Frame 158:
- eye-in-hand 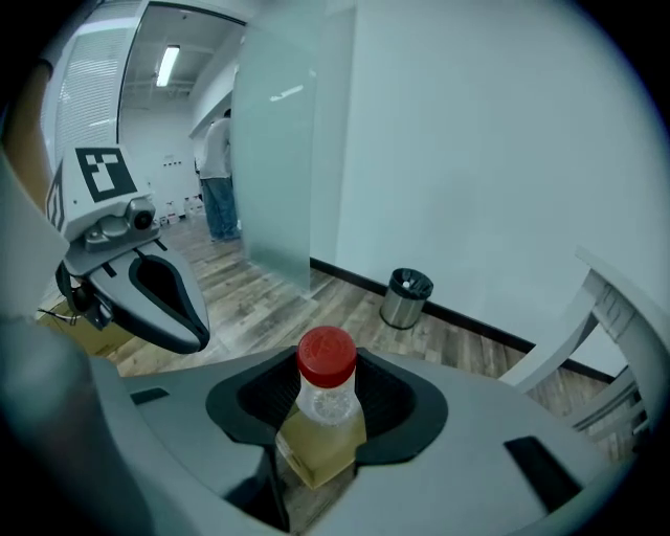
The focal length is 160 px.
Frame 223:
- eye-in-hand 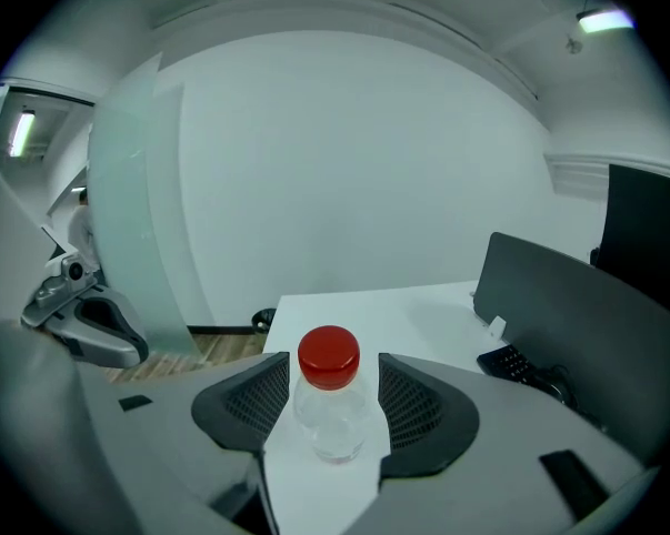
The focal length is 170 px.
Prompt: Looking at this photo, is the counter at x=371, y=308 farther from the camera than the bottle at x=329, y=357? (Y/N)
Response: Y

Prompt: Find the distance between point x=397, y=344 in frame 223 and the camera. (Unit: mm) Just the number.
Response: 350

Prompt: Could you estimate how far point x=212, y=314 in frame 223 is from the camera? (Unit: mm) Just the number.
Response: 1269

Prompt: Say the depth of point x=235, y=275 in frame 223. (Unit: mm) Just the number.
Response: 1176

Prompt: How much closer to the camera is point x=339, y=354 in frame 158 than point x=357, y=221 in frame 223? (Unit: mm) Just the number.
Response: 1059

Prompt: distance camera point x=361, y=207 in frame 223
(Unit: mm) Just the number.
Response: 1123

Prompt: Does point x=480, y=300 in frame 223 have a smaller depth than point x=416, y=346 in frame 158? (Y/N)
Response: Y

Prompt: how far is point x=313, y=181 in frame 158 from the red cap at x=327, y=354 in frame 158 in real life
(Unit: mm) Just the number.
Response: 1190

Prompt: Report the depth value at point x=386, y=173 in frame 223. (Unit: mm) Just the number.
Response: 1056

